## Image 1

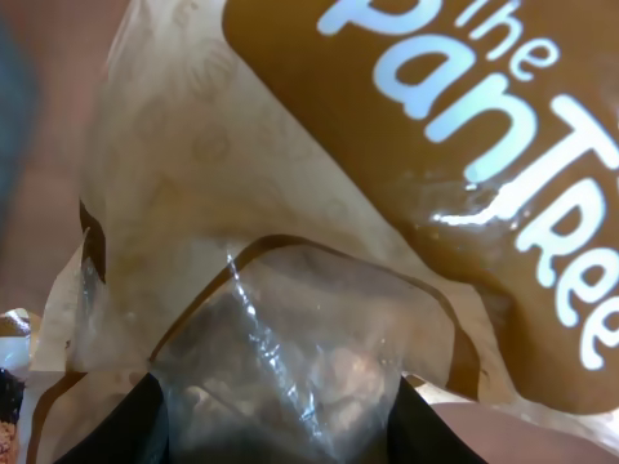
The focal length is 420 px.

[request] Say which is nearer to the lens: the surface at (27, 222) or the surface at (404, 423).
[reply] The surface at (404, 423), by the look of it.
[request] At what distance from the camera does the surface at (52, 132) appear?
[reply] Approximately 381 mm.
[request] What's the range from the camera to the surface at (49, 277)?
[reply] About 381 mm.
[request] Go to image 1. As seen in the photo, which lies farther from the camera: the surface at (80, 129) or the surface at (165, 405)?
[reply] The surface at (80, 129).
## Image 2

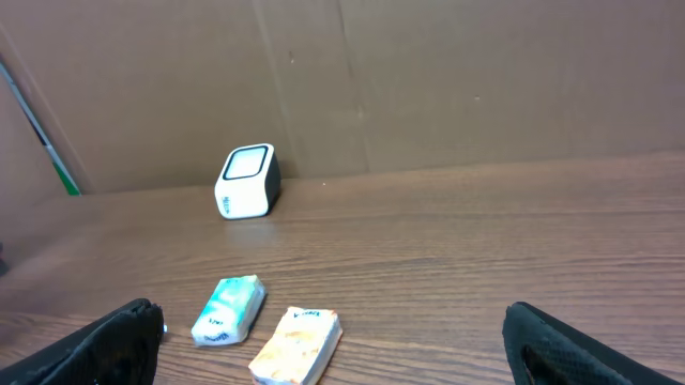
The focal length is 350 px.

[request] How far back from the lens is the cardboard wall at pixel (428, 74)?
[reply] About 548 mm.
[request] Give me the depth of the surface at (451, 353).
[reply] The depth is 283 mm.
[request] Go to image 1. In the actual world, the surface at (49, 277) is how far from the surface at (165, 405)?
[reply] Approximately 377 mm.
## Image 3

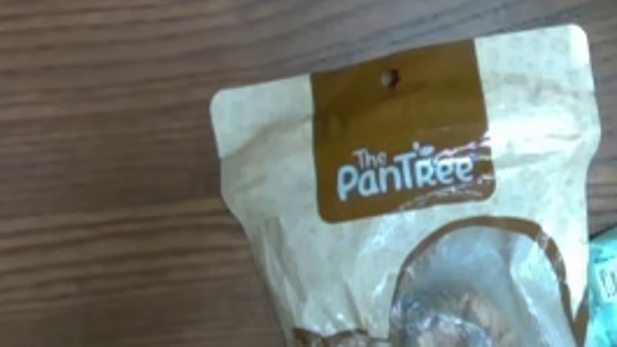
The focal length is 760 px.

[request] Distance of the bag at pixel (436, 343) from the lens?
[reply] Roughly 292 mm.
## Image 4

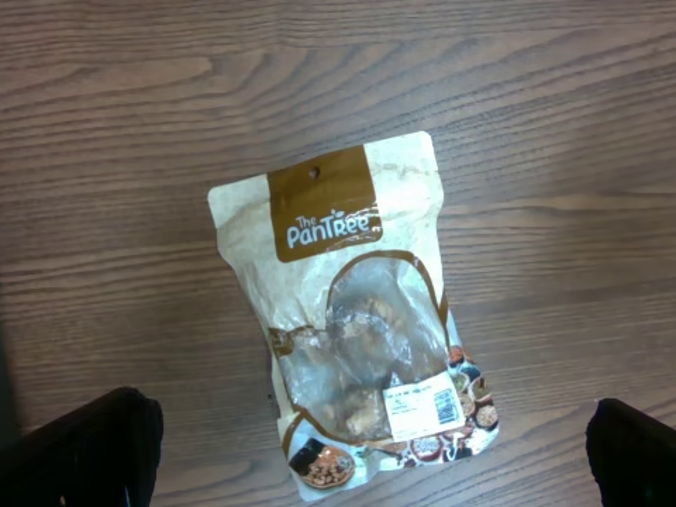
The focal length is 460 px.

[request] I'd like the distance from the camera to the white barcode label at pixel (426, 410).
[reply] The depth is 298 mm.
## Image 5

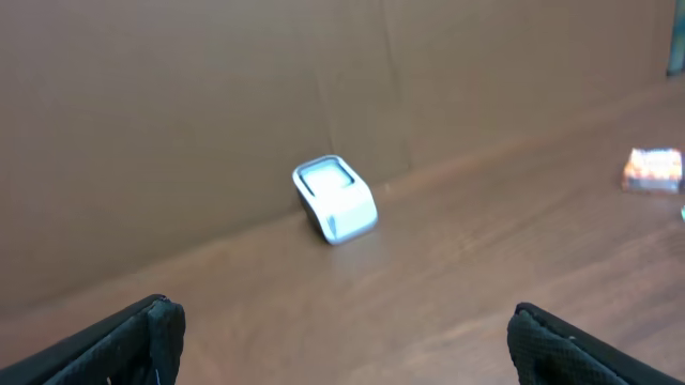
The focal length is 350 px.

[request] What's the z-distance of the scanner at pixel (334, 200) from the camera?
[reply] Approximately 505 mm.
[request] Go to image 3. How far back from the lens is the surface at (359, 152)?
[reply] Depth: 295 mm.
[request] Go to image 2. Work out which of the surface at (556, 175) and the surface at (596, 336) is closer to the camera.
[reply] Closer: the surface at (596, 336)
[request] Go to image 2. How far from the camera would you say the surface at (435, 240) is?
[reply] Around 426 mm.
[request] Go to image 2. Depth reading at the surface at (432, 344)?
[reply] Somewhere near 294 mm.
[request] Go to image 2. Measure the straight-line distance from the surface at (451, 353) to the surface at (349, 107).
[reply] approx 437 mm
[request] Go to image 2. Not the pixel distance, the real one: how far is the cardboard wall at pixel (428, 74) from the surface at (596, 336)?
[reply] It comes to 412 mm.
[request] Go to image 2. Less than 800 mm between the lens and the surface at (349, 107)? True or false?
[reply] True
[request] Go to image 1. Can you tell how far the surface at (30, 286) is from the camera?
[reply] Its depth is about 375 mm.
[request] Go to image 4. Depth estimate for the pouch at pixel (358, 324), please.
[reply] The camera is 301 mm from the pouch at pixel (358, 324).
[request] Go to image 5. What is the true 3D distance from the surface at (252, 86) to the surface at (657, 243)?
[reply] Straight line: 564 mm.
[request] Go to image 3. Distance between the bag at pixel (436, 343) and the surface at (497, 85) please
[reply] 105 mm
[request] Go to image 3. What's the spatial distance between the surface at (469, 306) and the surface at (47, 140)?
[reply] It comes to 185 mm.
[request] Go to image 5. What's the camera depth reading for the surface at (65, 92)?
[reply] Approximately 499 mm.
